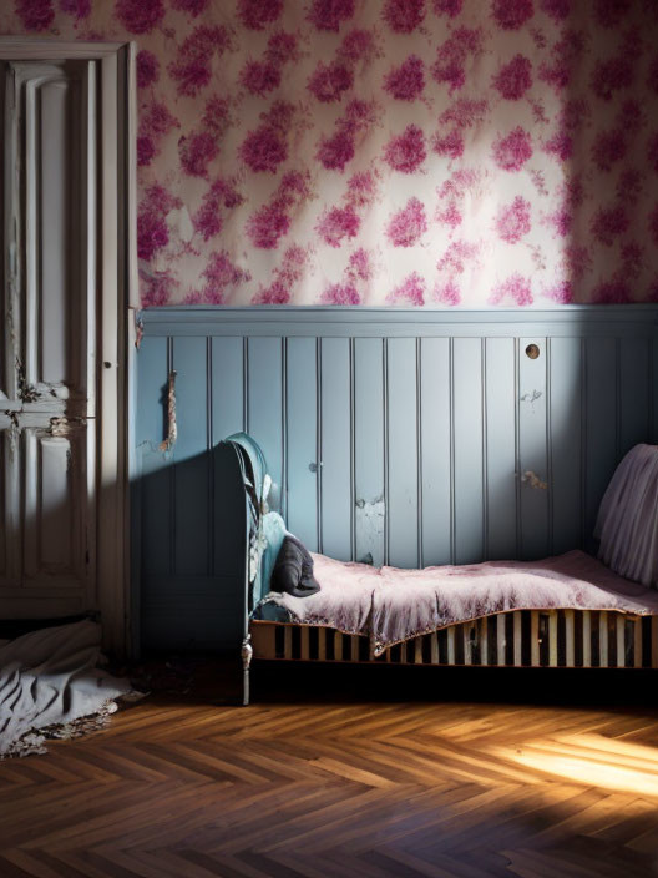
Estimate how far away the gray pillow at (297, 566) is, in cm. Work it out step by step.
Edge pixels: (292, 534), (292, 596)
Actual span ≈ 21.4 cm
Apparent span = 596 - 534 = 62 px
Focal length ≈ 830 px
Distance = focal length · actual span / apparent span = 830 · 21.4 / 62 = 286.5 cm
